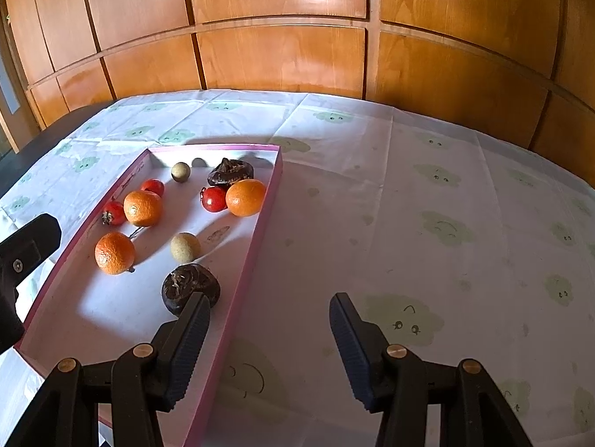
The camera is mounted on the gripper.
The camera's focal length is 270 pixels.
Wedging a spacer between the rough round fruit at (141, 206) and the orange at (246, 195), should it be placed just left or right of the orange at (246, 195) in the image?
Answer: left
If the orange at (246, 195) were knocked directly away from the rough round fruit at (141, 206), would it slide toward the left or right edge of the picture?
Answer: right
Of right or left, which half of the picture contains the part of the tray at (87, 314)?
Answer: left
